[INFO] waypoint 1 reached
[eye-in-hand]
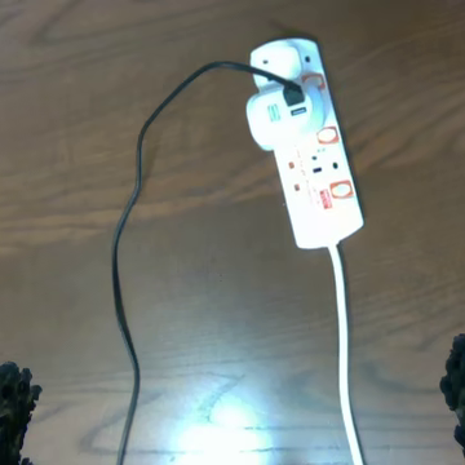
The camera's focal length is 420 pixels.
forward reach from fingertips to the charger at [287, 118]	31.1 cm
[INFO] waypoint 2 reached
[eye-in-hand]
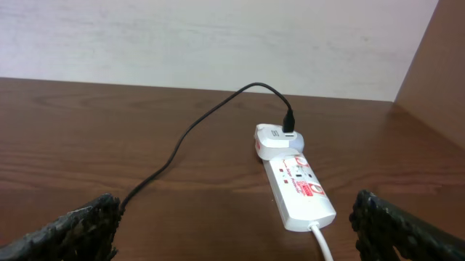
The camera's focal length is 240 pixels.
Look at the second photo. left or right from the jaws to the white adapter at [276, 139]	right
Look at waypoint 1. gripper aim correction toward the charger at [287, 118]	right 5.7 cm and up 0.7 cm
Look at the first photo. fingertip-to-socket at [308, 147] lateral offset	right 8.2 cm
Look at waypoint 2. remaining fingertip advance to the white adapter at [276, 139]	23.3 cm
